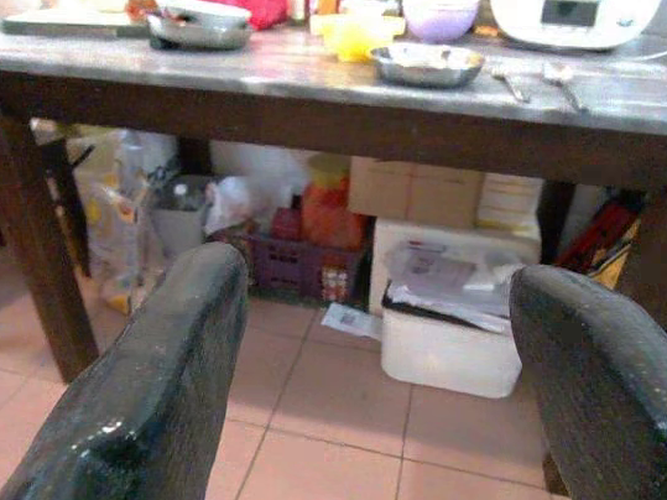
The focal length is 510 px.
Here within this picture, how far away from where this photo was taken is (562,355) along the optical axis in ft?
0.264

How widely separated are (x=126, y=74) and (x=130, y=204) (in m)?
0.496

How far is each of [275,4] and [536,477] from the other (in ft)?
3.398

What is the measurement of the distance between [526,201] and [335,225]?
0.452 metres

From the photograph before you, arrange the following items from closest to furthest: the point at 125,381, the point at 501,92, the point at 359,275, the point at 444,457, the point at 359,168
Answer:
the point at 125,381, the point at 501,92, the point at 444,457, the point at 359,168, the point at 359,275

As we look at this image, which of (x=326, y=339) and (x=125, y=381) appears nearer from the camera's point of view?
(x=125, y=381)

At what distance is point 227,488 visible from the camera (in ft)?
3.025

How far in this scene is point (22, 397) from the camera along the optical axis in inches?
42.20

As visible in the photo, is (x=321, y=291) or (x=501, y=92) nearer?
(x=501, y=92)

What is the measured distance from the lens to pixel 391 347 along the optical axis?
3.543 ft

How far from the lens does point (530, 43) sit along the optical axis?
2.860 feet

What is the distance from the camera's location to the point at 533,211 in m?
1.128

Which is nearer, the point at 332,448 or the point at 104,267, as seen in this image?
the point at 332,448

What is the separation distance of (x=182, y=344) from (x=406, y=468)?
99.0 centimetres

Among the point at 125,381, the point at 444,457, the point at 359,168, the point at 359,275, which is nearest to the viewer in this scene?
the point at 125,381

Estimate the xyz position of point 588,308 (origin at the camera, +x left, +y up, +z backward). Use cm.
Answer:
(-3.9, -0.9, -7.5)

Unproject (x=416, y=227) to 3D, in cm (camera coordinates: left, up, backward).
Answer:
(-19.3, 5.4, -115.6)

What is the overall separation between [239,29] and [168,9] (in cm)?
10.5

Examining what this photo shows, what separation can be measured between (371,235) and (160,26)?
2.300 feet

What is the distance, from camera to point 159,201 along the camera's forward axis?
1295mm

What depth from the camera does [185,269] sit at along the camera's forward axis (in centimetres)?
8.8

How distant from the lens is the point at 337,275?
1293 millimetres

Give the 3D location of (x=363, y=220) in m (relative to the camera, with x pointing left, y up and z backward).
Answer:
(-0.074, 0.073, -1.234)
